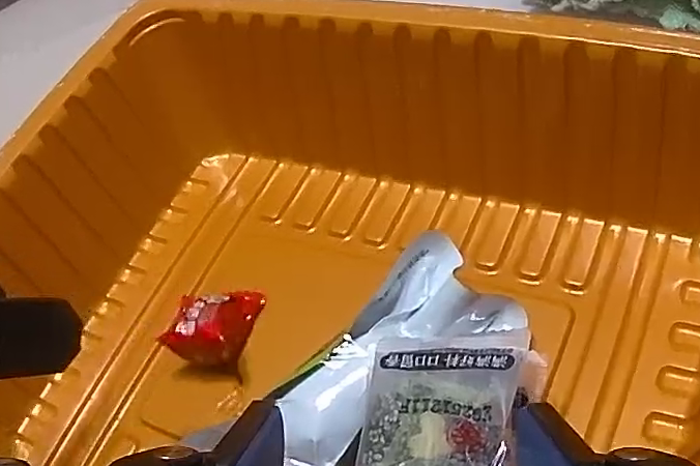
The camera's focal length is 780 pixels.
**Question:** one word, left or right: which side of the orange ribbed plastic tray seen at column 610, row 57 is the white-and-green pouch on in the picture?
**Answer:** Left.

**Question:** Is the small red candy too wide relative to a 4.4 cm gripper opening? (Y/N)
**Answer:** N.

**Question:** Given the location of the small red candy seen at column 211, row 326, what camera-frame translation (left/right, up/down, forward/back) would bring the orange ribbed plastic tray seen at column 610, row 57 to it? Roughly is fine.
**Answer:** Left by 12 cm; down by 8 cm; forward by 2 cm.

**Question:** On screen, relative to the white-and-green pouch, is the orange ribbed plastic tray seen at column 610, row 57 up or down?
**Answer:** Up.

